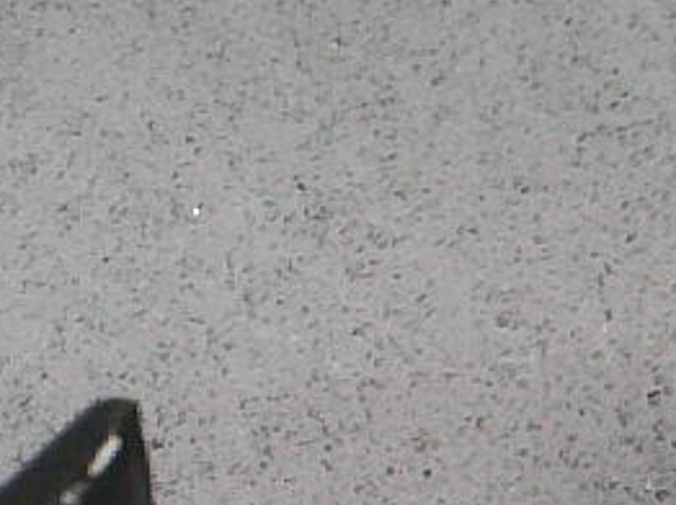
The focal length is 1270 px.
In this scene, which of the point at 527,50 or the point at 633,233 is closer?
the point at 633,233

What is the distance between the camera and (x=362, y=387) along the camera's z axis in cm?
36.0

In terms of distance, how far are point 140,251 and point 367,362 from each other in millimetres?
86

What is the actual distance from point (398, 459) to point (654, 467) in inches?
2.69

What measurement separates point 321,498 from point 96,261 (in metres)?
0.110

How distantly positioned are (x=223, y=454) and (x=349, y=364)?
1.70 inches

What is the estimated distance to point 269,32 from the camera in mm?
417

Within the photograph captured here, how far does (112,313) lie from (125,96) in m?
0.076

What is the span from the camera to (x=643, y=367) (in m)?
0.333

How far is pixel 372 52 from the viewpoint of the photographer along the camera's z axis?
1.310 ft

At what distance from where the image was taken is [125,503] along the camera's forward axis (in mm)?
106

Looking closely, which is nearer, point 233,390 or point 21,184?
point 233,390

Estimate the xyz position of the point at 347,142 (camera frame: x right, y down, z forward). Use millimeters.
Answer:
(3, -34, 390)

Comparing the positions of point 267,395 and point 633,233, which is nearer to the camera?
point 633,233

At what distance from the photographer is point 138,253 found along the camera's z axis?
402mm

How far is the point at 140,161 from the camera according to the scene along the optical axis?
1.363 feet

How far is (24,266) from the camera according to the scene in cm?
41.6

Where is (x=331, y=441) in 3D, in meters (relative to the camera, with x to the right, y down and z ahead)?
(-0.001, 0.052, 0.357)

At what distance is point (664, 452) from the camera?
12.74 inches

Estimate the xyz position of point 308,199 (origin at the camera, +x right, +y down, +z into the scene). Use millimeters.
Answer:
(-9, -16, 388)

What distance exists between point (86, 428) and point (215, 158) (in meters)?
0.300

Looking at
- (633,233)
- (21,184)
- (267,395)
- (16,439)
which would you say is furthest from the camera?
(21,184)

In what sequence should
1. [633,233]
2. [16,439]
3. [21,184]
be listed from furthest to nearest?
[21,184], [16,439], [633,233]
